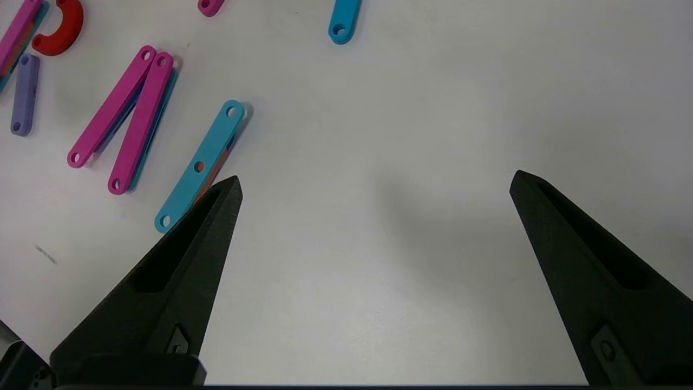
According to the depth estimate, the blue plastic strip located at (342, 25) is 0.27 m from the camera.
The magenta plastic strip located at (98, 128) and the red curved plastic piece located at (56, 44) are 0.12 m apart.
